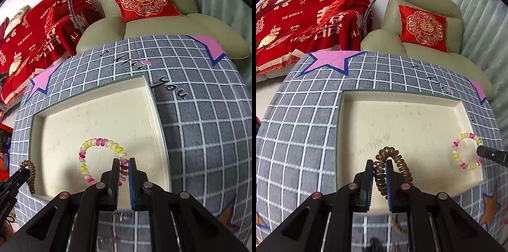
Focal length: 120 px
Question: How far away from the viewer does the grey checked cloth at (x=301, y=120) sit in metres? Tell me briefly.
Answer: About 0.204 m from the camera.

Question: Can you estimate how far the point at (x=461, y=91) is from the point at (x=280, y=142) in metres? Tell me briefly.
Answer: Close to 0.530 m.

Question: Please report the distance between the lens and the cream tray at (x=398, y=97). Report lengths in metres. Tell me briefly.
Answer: Roughly 0.243 m.

